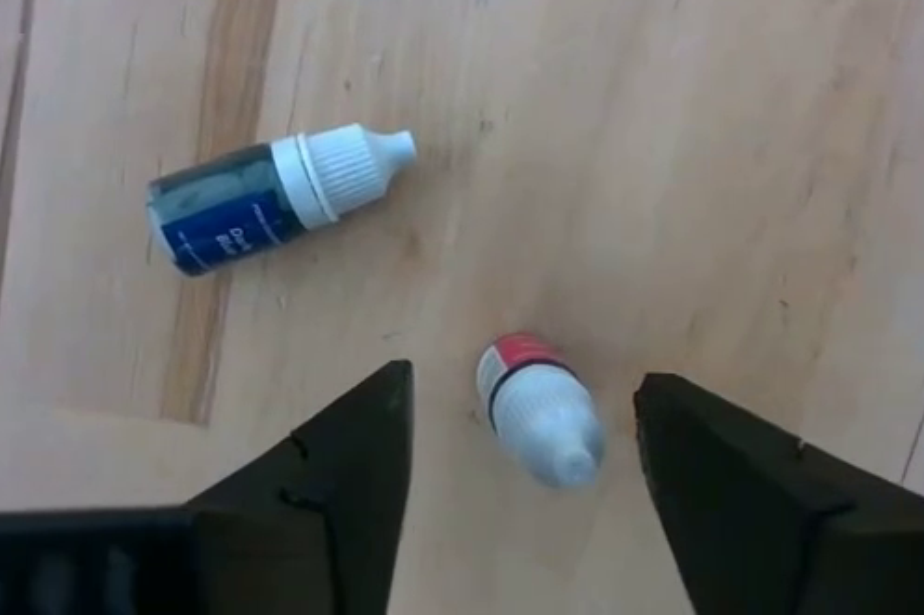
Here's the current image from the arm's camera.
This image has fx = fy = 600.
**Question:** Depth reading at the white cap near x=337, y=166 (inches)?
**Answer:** 4.3 inches

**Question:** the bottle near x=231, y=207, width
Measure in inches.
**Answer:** 0.7 inches

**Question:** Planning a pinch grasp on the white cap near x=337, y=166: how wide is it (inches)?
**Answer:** 0.6 inches

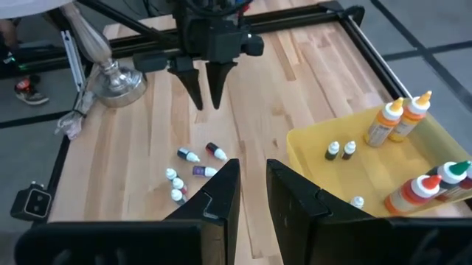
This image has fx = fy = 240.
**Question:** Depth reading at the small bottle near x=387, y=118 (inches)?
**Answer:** 15.5 inches

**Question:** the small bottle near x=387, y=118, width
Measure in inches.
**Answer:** 1.3 inches

